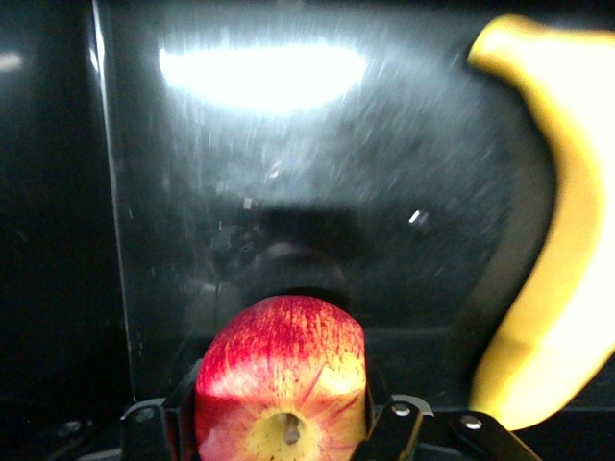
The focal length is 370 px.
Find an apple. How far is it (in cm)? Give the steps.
Position in the image: (283, 376)
Edges: (196, 378), (366, 378)
Span in pixels = 366 − 196 = 170 px
Actual span ≈ 5.9 cm
Depth = focal length × actual span ÷ span in pixels = 370 × 5.9 ÷ 170 = 12.8 cm
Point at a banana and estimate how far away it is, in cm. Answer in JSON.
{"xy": [553, 241], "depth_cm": 18.2}
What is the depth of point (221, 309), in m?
0.19
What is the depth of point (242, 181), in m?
0.18
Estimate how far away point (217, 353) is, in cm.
12.8
